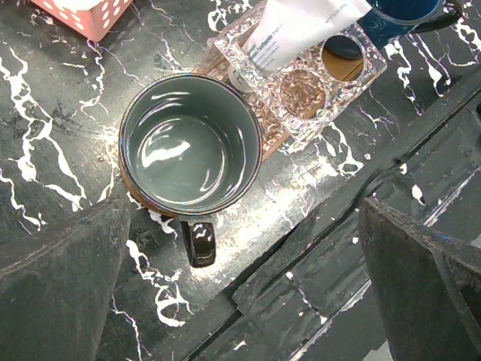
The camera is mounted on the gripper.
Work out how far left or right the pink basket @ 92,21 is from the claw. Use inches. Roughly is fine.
5 in to the left
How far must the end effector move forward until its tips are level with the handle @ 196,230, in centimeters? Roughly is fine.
~4 cm
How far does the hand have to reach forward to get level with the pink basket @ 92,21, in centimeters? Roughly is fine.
~18 cm
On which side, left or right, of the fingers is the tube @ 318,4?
right
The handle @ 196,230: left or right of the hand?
left
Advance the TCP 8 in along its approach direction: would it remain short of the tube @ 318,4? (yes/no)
no
